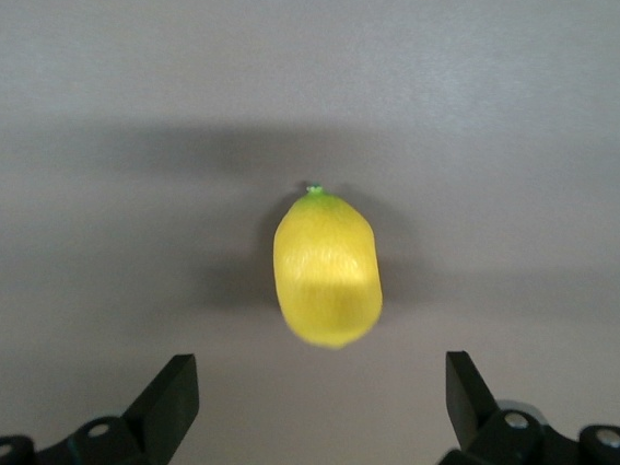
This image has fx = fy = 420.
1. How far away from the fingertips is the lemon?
5.8 cm
